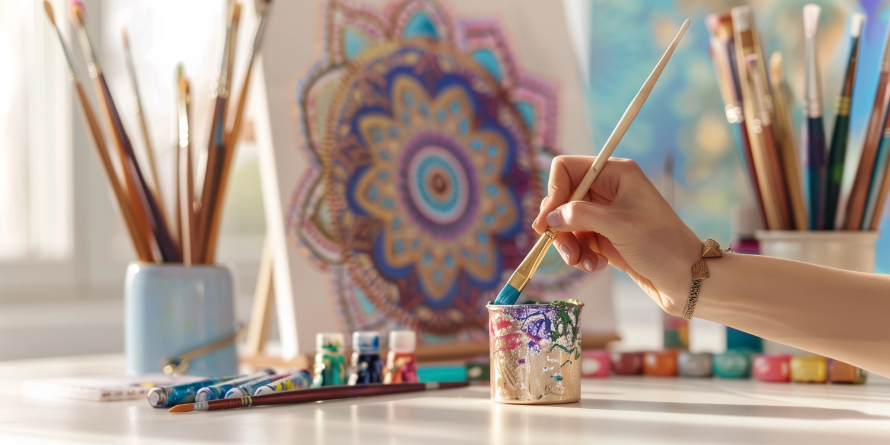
Depth of the paint-splattered container at column 536, row 352 from the viewer?
A. 6.1 ft
B. 12.0 ft
C. 3.1 ft
Answer: C
The spot at column 777, row 142: more than 6 ft from the lens or not?
A. Yes
B. No
Answer: B
What depth does the camera see the light blue ceramic jar at column 178, row 317 at?
A. 10.5 ft
B. 3.7 ft
C. 17.7 ft
D. 6.3 ft
Answer: B
